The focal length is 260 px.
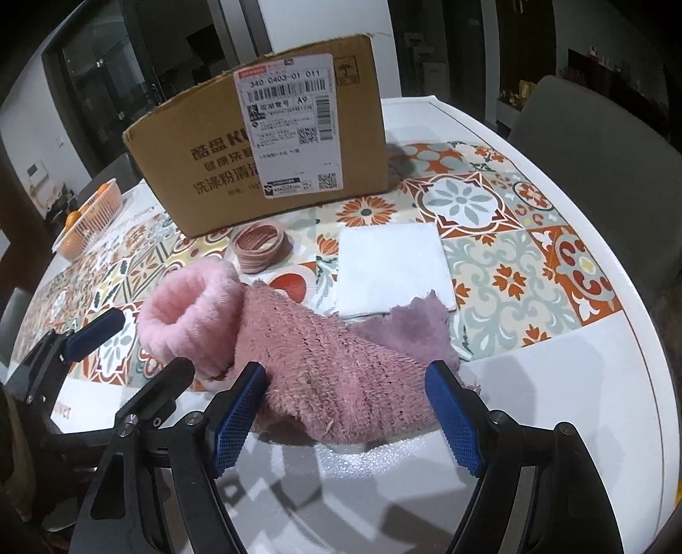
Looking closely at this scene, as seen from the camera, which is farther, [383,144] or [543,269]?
[383,144]

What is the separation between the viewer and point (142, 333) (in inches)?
4.84

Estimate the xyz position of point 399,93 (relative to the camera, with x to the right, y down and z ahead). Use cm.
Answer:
(27.9, -103.4, 104.6)

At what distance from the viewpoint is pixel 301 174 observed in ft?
0.693

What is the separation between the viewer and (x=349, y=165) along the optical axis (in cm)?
20.8

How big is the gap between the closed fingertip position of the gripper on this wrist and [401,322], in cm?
4.1

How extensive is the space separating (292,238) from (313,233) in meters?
0.019

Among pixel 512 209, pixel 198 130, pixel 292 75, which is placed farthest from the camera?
pixel 512 209

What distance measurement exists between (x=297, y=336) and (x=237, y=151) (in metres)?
0.165

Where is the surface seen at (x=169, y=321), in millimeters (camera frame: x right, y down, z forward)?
(-111, 18, 140)

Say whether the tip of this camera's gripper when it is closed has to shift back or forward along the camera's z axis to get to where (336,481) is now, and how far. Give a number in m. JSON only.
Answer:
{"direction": "back", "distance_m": 0.020}

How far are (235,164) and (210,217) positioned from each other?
69 mm

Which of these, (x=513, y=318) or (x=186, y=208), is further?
(x=186, y=208)

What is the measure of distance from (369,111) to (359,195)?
3.40 inches

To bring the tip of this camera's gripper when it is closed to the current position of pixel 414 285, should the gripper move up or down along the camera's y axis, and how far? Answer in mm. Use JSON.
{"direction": "up", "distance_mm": 42}

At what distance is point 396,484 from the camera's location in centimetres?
10.4

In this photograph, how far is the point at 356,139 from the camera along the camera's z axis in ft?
0.618

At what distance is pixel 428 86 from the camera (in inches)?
92.83

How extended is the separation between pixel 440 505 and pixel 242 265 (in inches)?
8.40

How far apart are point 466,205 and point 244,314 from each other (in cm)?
20.1

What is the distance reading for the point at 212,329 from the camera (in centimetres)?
12.8

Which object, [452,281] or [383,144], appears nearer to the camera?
[452,281]

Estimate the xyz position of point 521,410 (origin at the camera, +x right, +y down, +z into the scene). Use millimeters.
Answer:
(97, 64, 110)

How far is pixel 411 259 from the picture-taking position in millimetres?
178

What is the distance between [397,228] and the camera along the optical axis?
0.197m

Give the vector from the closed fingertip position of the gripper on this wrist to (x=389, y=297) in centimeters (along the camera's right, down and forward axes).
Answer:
(2.7, -3.4, 3.6)

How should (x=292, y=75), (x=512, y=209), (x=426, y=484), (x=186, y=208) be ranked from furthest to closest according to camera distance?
(x=186, y=208) → (x=512, y=209) → (x=292, y=75) → (x=426, y=484)
